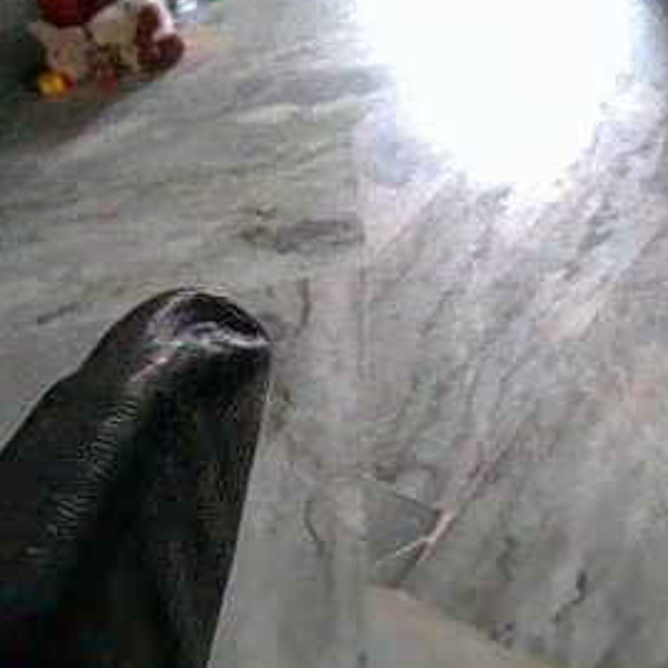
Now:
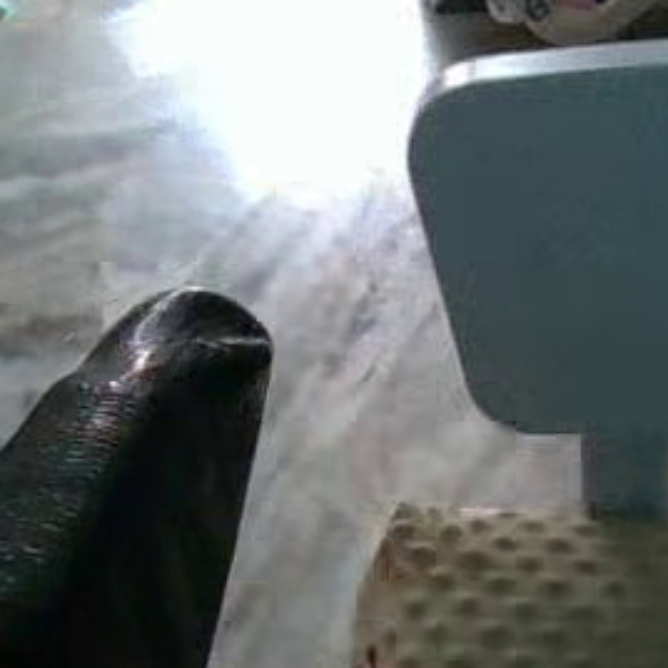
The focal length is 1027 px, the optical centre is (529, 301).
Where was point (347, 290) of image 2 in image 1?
[582, 208]
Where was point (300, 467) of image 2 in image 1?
[547, 353]
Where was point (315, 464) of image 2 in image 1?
[560, 352]
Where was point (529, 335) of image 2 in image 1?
out of view
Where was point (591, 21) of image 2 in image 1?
out of view
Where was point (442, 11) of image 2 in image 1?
out of view
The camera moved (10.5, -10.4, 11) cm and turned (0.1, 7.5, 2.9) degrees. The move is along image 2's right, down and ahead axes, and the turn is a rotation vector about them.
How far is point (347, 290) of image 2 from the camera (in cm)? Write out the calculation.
Match in image 1: (582, 208)
Lens distortion: small
With the camera's turn undone = (582, 208) rotated by (-0.1, -7.5, -2.9) degrees = (443, 210)
Disparity in x = 443 - 347 = 96 px
Pixels from centre = 443 - 529 = -86 px
Depth = (focal length * move right - pixels from centre * move ahead) / disparity = (1027 * 10.5 - (-86) * 11) / 96 = (10783.5 - (-946)) / 96 = 11729.5 / 96 = 122.2 cm
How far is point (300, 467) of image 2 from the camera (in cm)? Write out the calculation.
Match in image 1: (547, 353)
Lens distortion: small
With the camera's turn undone = (547, 353) rotated by (-0.1, -7.5, -2.9) degrees = (415, 358)
Disparity in x = 415 - 300 = 115 px
Pixels from centre = 415 - 529 = -114 px
Depth = (focal length * move right - pixels from centre * move ahead) / disparity = (1027 * 10.5 - (-114) * 11) / 115 = (10783.5 - (-1254)) / 115 = 12037.5 / 115 = 104.7 cm
